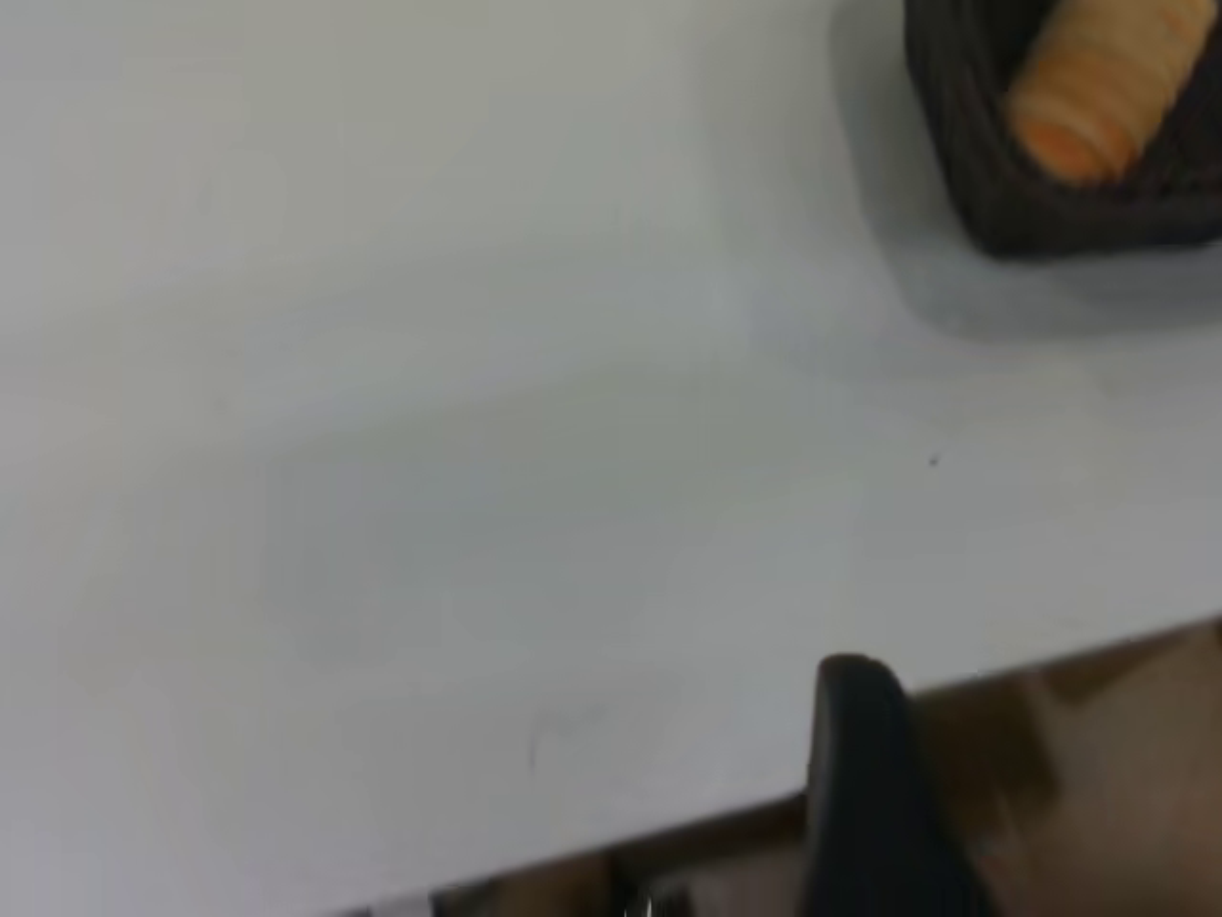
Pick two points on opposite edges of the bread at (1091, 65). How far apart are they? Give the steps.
Actual size ≈ 5.9 cm
Edge pixels: (1039, 37), (1169, 107)
Size in the image = sqrt((1169 - 1039)^2 + (107 - 37)^2) = 148 px
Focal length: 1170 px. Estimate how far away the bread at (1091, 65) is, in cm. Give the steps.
Depth = focal length * actual size / size in the image = 1170 * 5.9 / 148 = 46.6 cm
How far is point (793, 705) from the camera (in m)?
0.440
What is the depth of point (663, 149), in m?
0.527
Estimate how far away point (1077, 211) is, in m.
0.421
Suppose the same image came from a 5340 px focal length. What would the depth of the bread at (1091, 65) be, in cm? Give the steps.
Depth = focal length * actual size / size in the image = 5340 * 5.9 / 148 = 212.9 cm
